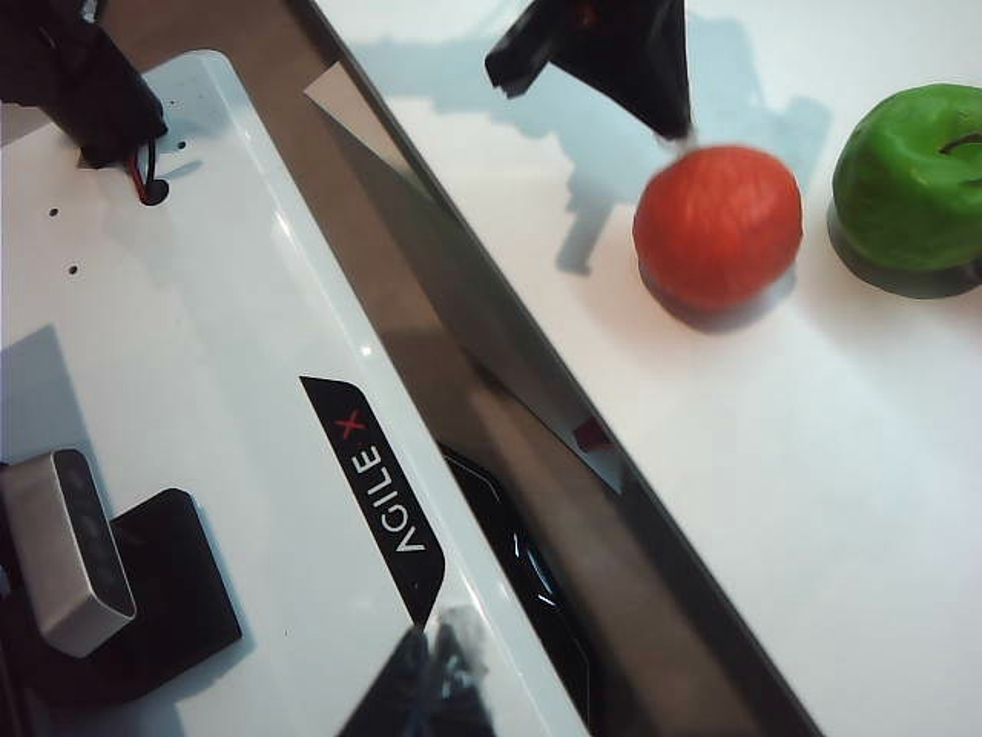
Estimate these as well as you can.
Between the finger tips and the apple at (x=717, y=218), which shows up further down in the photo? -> In the photo, the finger tips appear further down.
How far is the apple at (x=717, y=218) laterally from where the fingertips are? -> 3.7 in to the right, approximately.
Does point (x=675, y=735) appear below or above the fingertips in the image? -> In the image, point (x=675, y=735) is below the fingertips.
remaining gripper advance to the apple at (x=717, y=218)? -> Close to 8.7 in.
